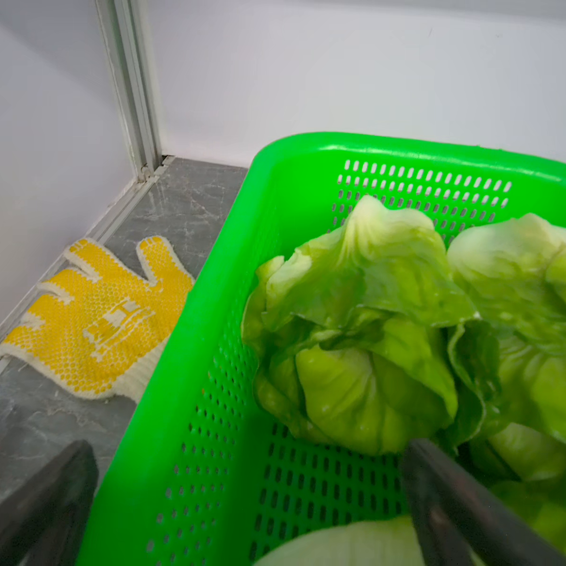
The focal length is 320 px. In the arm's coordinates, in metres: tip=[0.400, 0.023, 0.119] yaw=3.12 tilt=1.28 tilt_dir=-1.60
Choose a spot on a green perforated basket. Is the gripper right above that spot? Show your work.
Green perforated basket: pixel (215, 488)
Spot straight below the gripper: (237, 534)
Error right in the picture ~ -0.011 m
Error up in the picture ~ 0.013 m
Picture right, in the arm's axes = (cos(yaw), sin(yaw)) = (cos(3.12), sin(3.12)) = (-1.000, 0.022)
Picture up, in the arm's axes = (-sin(yaw), cos(yaw)) = (-0.022, -1.000)
Move = error right * picture right + error up * picture up = -0.011 * (-1.000, 0.022) + 0.013 * (-0.022, -1.000) = (0.011, -0.013) m
Target = tip + move = (0.400, 0.023) + (0.011, -0.013) = (0.411, 0.010) m
Length of the move = sqrt(0.011**2 + (-0.013)**2) = 0.017 m
Lined up (within 0.02 m)? 0.017 < 0.02, so yes
